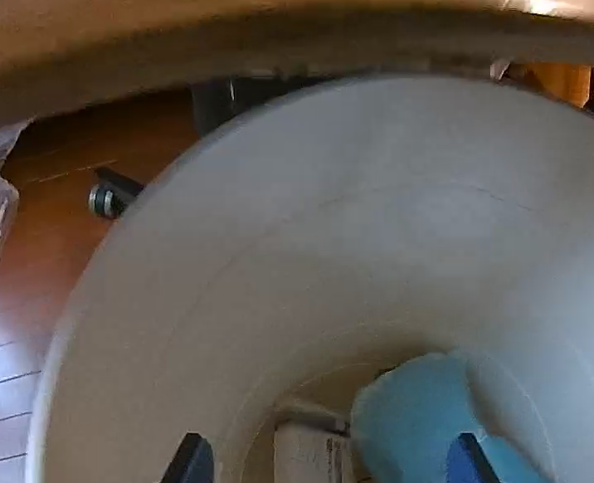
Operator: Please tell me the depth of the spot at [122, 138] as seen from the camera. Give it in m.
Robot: ~1.050 metres
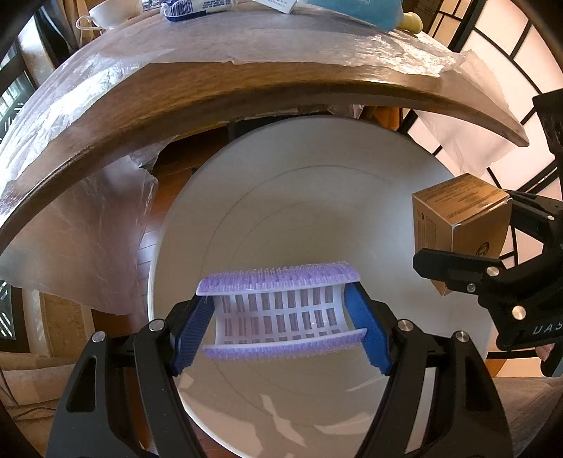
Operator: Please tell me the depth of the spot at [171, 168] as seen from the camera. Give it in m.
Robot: ~0.948 metres
